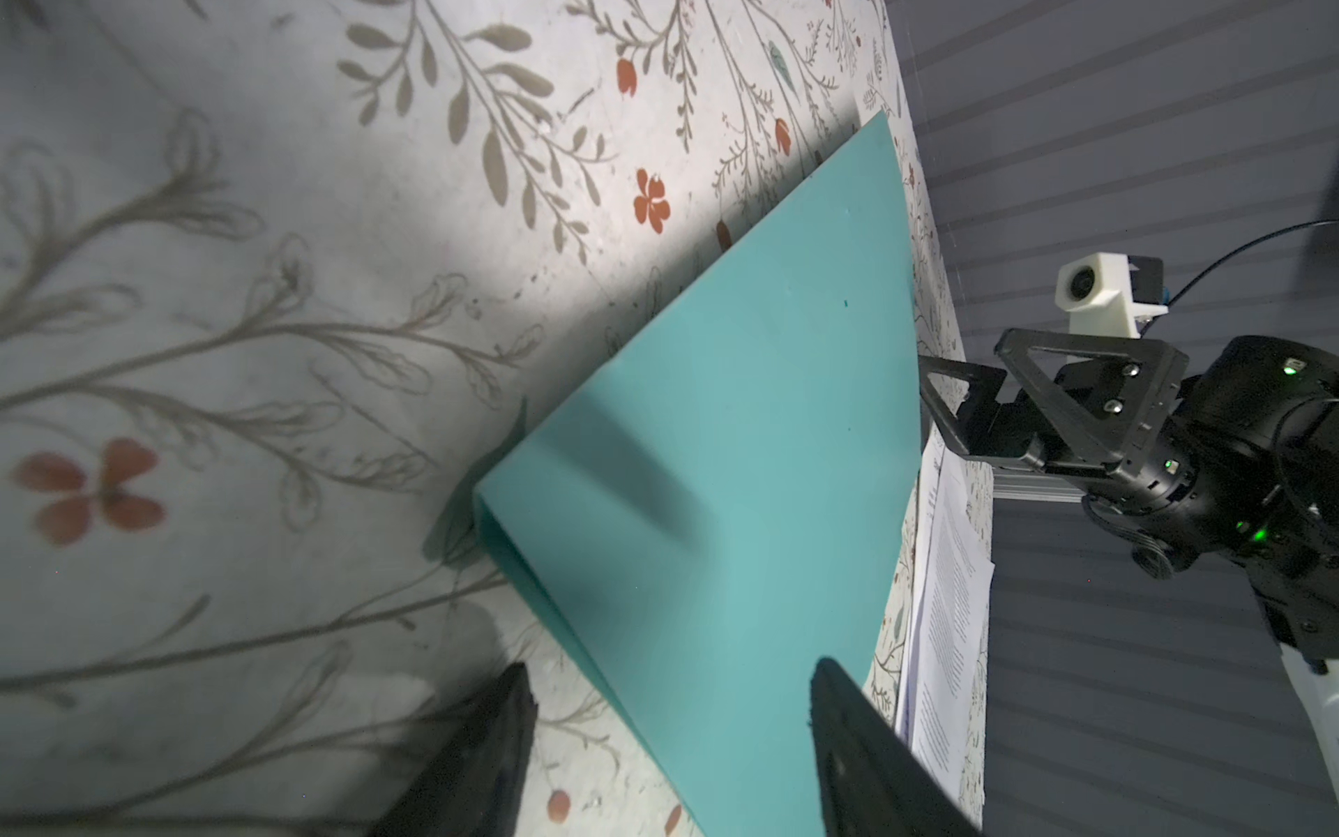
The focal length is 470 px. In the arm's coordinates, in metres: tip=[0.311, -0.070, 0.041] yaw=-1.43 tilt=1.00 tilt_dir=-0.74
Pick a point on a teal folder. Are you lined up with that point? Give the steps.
Teal folder: at (690, 518)
Spot straight below the gripper: (579, 658)
Offset right in the picture ~ 0.030 m
Offset up in the picture ~ 0.029 m
Picture right, in the arm's axes = (cos(yaw), sin(yaw)) = (cos(-1.43), sin(-1.43)) = (0.140, -0.990)
Picture up, in the arm's axes = (-sin(yaw), cos(yaw)) = (0.990, 0.140)
Move = offset right * picture right + offset up * picture up = 0.030 * (0.140, -0.990) + 0.029 * (0.990, 0.140) = (0.033, -0.026) m
Goal = tip + move = (0.311, -0.070) + (0.033, -0.026) = (0.344, -0.096) m
Distance to move = sqrt(0.033**2 + (-0.026)**2) = 0.042 m
Lined up (within 0.02 m)? 0.042 >= 0.02, so no
